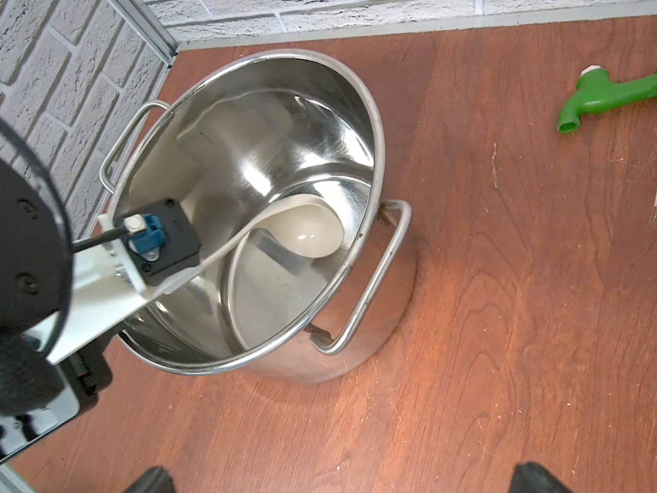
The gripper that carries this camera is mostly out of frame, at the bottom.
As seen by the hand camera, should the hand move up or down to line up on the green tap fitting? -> Up
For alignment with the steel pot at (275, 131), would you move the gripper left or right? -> Left
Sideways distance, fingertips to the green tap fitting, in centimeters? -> Right by 25.1 cm
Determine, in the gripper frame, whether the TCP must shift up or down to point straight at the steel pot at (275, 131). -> Up
